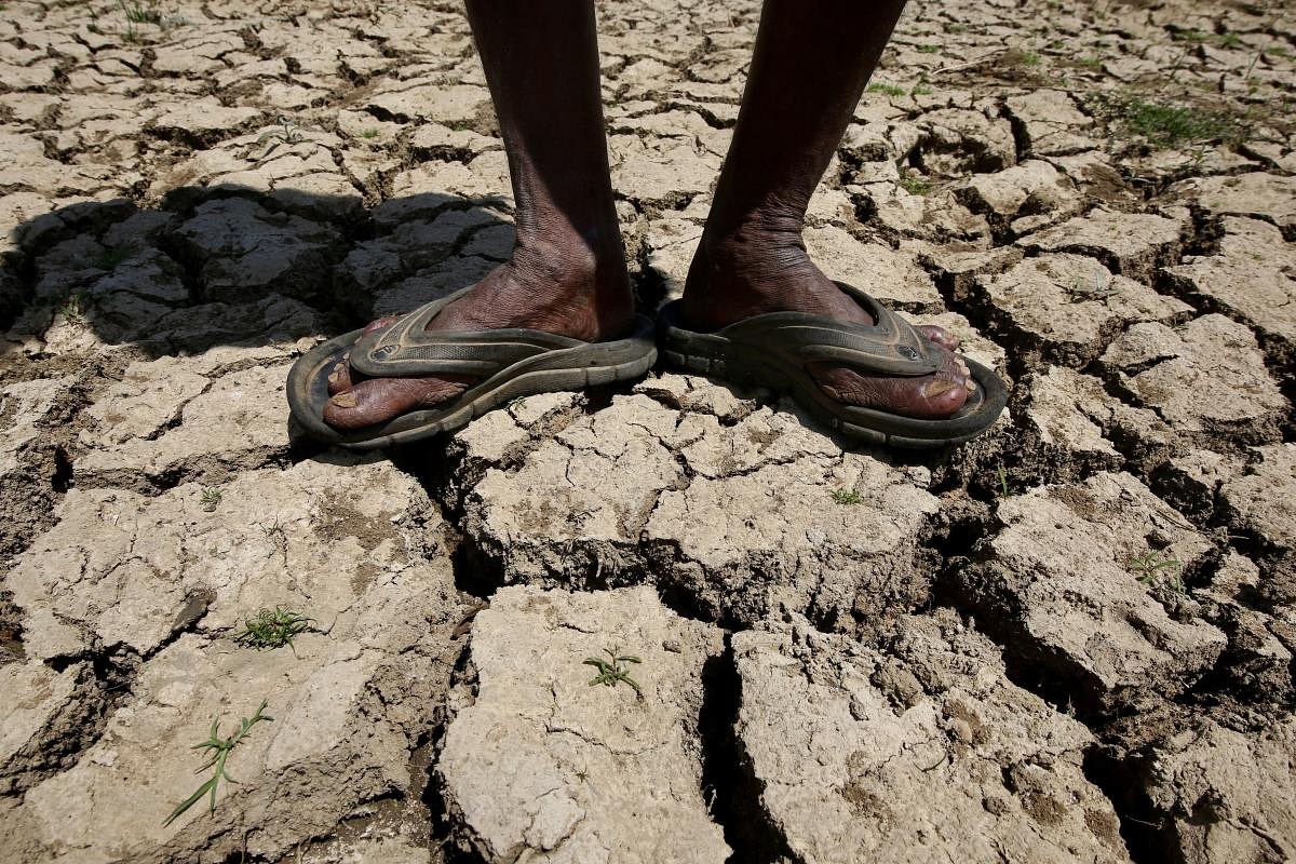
[request] Okay, and how long is the small green sprout @ 218,760, in centimeters?
[reply] ~8.2cm
[request] What would you say the width of the flip flop @ 461,356 is, in centimeters?
[reply] ~8.8cm
[request] Which sits closer to the camera, the dried mud slab @ 705,507 or the small green sprout @ 218,760, in this frame?
[reply] The small green sprout
[request] The flip flop @ 461,356 — depth, in centimeters?
[reply] ~58.3cm
